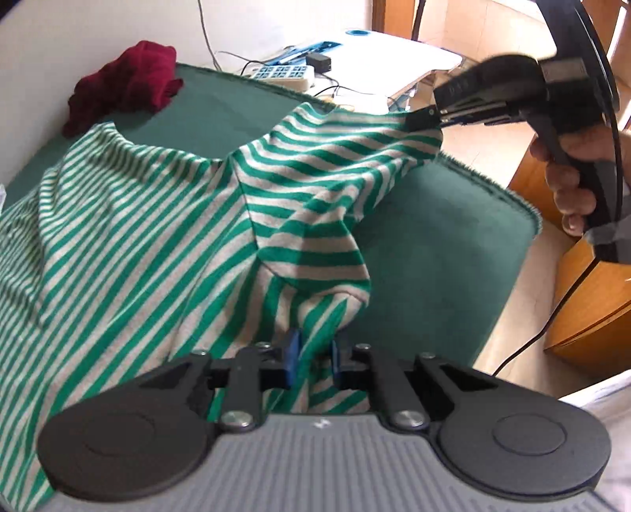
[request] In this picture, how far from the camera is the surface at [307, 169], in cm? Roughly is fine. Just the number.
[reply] 23
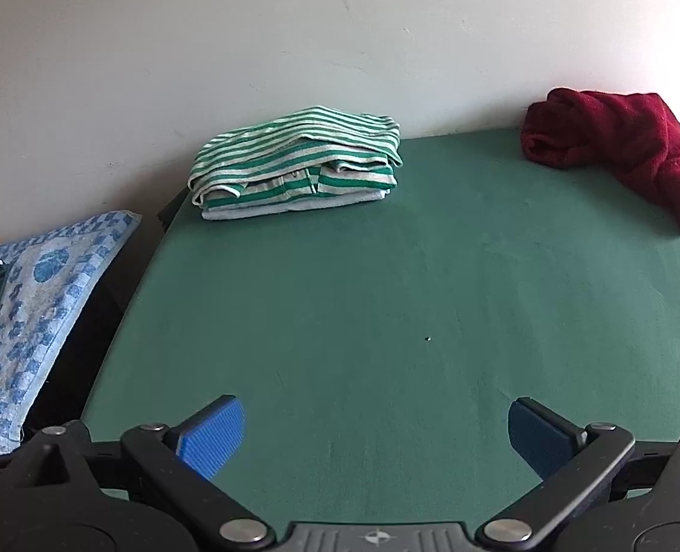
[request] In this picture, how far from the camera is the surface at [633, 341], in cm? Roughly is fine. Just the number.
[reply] 31
